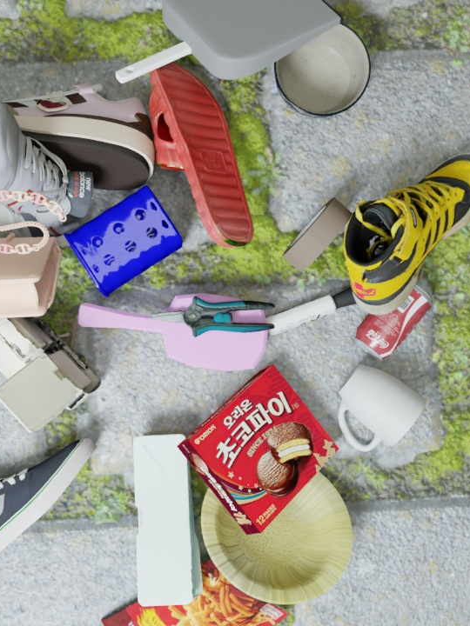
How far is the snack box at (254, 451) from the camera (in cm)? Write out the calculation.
Edge pixels: (213, 493), (309, 409)
Physical span ≈ 15.3 cm
Span in pixels = √((309 − 213)² + (493 − 409)²) = 128 px
Focal length ≈ 800 px
Depth = focal length × physical span ÷ span in pixels = 800 × 15.3 ÷ 128 = 95.6 cm
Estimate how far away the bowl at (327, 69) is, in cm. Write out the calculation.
Edge pixels: (286, 101), (367, 51)
Physical span ≈ 11.7 cm
Span in pixels = √((367 − 286)² + (101 − 51)²) = 95 px
Depth = focal length × physical span ÷ span in pixels = 800 × 11.7 ÷ 95 = 98.5 cm
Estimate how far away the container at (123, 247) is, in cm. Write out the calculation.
Edge pixels: (83, 266), (166, 213)
Physical span ≈ 11.9 cm
Span in pixels = √((166 − 83)² + (266 − 213)²) = 98 px
Depth = focal length × physical span ÷ span in pixels = 800 × 11.9 ÷ 98 = 97.1 cm
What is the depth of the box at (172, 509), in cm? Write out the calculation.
Edge pixels: (162, 434), (171, 605)
Physical span ≈ 20.4 cm
Span in pixels = √((171 − 162)² + (605 − 434)²) = 171 px
Depth = focal length × physical span ÷ span in pixels = 800 × 20.4 ÷ 171 = 95.4 cm
